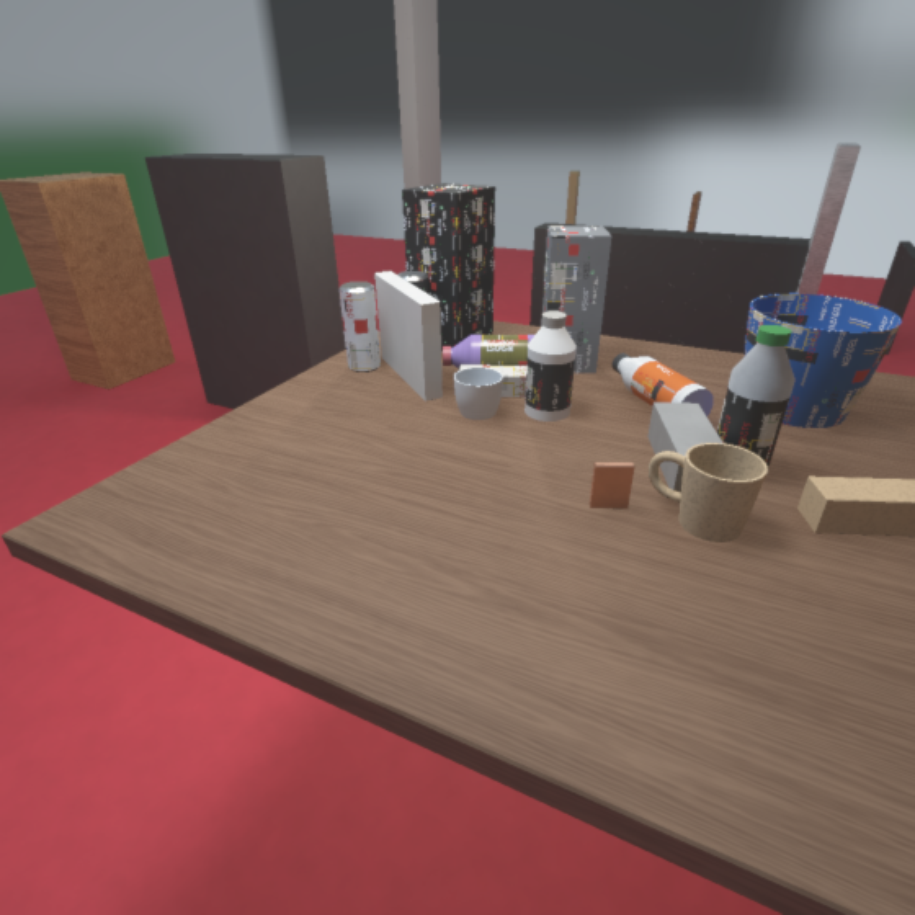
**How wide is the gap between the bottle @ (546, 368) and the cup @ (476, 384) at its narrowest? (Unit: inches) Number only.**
1.3

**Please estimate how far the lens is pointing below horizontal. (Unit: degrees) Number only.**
30

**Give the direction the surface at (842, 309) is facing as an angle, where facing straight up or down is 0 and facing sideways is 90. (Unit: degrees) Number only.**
85

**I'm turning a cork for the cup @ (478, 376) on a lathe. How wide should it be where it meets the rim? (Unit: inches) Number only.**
2.5

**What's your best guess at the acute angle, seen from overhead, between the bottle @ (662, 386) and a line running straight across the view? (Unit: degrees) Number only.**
71

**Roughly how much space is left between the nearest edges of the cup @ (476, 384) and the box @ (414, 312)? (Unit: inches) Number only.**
1.5

